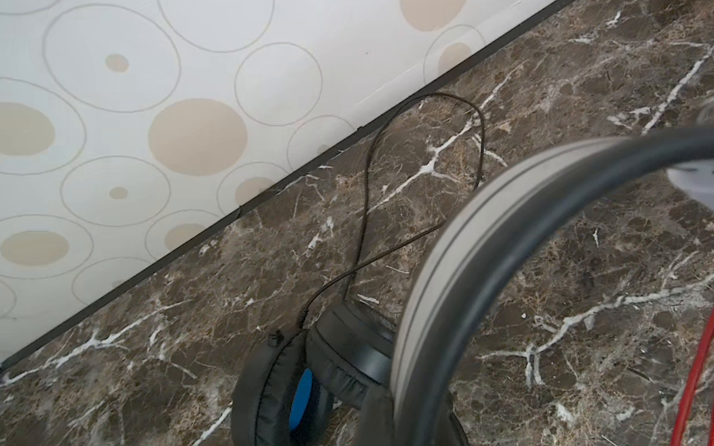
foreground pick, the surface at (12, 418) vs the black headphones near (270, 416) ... the black headphones near (270, 416)
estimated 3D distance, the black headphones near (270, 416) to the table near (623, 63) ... 49.9 cm
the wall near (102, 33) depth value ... 35.3 cm
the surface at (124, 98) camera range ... 40.3 cm
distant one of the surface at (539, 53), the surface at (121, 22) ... the surface at (539, 53)
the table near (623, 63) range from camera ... 39.9 cm
